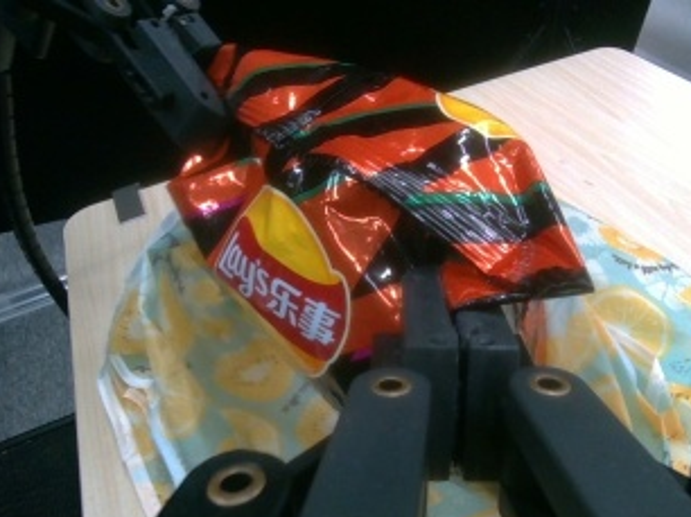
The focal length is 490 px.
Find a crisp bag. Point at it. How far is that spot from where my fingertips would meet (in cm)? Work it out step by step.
Where the fingertips would meet: pixel (432, 308), depth: about 11.2 cm
Crisp bag: pixel (369, 179), depth: about 12.2 cm
Ahead = object depth - fingertip depth = 12.2 - 11.2 = 1.0 cm
Right of the fingertips: about -1.5 cm
Down from the fingertips: about -3.1 cm
Straight-line distance = sqrt(ahead^2 + right^2 + down^2) = sqrt(1.0^2 + (-1.5)^2 + (-3.1)^2) = 3.6 cm
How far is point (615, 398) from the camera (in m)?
0.241
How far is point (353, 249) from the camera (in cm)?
12.0
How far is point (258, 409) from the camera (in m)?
0.256
